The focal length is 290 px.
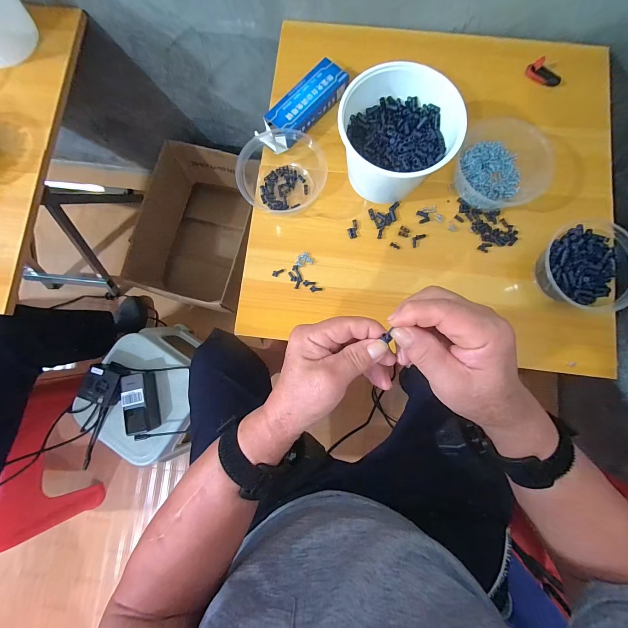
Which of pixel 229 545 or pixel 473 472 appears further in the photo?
pixel 473 472

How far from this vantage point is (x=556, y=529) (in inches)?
10.15

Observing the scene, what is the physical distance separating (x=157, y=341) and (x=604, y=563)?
32.41 inches

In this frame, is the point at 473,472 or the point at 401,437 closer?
the point at 473,472

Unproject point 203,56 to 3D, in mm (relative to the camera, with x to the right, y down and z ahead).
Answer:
(-238, -554, 622)

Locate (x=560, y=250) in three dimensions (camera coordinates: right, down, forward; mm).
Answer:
(347, -89, 407)

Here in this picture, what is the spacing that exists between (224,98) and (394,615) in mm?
962

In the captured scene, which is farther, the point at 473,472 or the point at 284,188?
the point at 284,188

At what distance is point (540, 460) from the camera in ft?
0.762

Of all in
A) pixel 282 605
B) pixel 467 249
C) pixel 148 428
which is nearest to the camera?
pixel 282 605

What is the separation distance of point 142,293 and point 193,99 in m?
0.623

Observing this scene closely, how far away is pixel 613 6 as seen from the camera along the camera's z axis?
480 millimetres

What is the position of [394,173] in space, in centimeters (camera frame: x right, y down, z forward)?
(11.1, -19.2, 39.6)

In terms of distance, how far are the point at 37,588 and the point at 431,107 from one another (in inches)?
67.67

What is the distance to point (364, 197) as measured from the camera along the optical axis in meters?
0.482

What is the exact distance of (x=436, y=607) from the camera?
0.799ft

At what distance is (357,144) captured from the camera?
425 millimetres

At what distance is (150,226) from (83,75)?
1.253 ft

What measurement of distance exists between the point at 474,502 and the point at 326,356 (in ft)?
1.175

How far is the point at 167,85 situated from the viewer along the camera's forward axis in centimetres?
71.0

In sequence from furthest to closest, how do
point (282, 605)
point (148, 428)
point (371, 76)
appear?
1. point (148, 428)
2. point (371, 76)
3. point (282, 605)

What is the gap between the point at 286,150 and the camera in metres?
0.496

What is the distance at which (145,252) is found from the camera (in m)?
0.870
